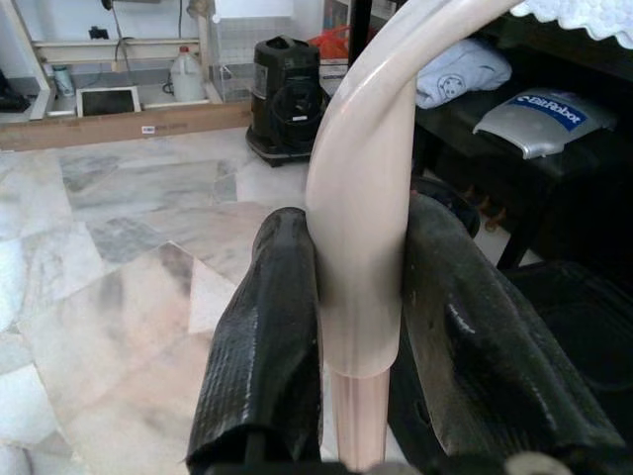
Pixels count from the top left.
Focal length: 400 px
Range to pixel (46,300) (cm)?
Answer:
approximately 95.6 cm
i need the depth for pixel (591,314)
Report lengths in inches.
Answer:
approximately 30.6 in
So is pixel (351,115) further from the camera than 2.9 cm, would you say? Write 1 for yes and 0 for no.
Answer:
1
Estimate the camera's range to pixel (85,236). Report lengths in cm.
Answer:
approximately 113.7 cm
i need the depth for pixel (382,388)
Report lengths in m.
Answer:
approximately 0.115 m
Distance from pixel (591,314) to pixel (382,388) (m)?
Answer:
approximately 0.848 m
